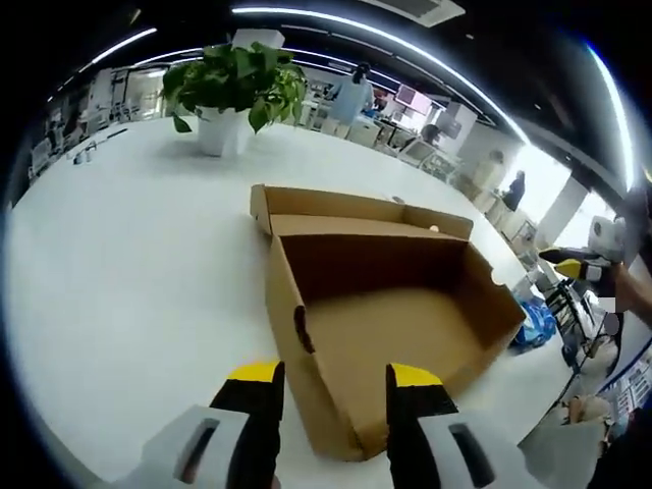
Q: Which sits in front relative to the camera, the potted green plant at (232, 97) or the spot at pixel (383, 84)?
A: the potted green plant at (232, 97)
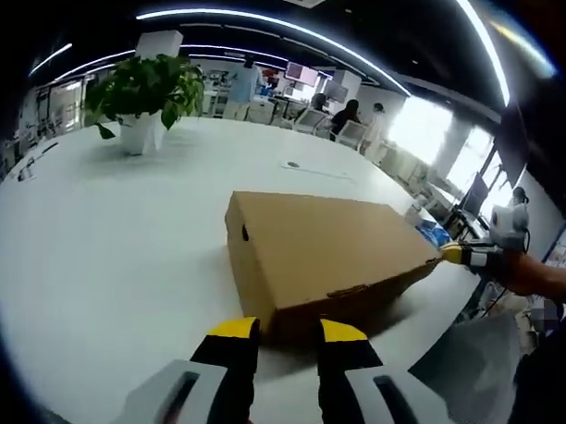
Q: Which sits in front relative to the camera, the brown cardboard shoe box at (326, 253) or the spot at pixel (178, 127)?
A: the brown cardboard shoe box at (326, 253)
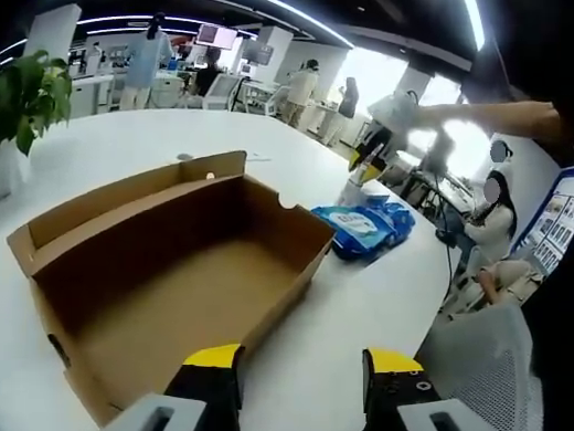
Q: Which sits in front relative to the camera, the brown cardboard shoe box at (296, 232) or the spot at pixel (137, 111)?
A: the brown cardboard shoe box at (296, 232)
